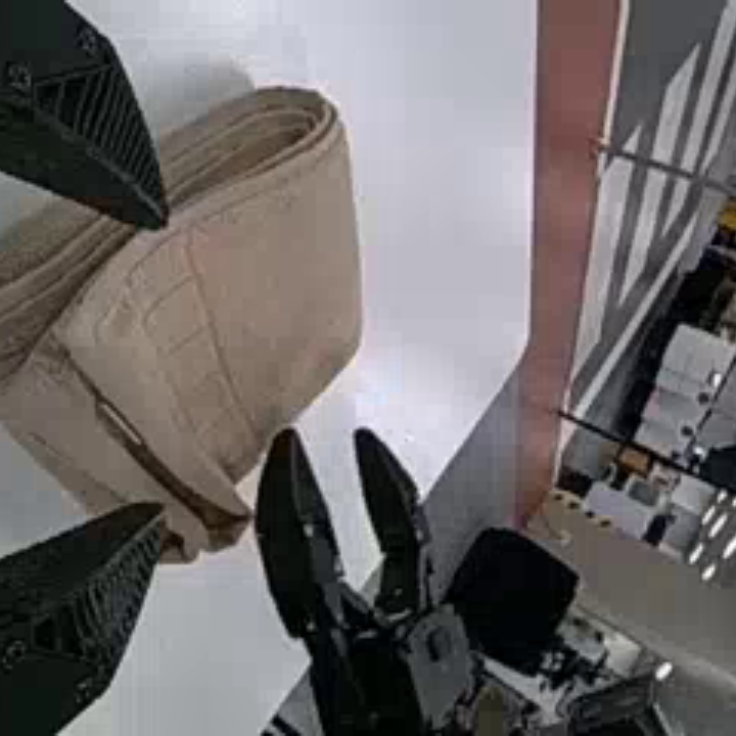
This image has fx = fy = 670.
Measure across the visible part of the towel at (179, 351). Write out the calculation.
Real size ~ 19.4 cm
Edges: (21, 443), (356, 249)
Apparent size = sqrt((356 - 21)**2 + (443 - 249)**2) = 387 px
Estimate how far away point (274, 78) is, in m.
0.33
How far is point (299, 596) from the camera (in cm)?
29.4
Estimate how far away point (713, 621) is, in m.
4.70
